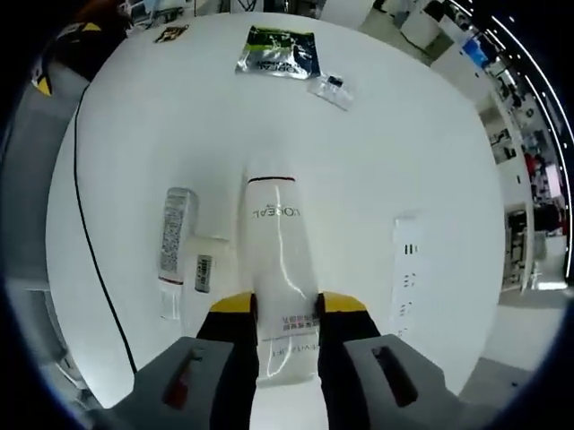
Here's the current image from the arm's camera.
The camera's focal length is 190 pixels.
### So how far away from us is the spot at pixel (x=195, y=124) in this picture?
The camera is 18.1 cm from the spot at pixel (x=195, y=124).

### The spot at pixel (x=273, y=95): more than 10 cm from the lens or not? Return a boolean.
True

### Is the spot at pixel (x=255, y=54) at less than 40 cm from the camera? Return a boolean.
True

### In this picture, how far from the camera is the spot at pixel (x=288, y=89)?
Close to 20.7 cm.

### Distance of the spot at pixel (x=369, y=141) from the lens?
I'd say 21.6 cm.

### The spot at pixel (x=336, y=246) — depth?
Somewhere near 19.0 cm.

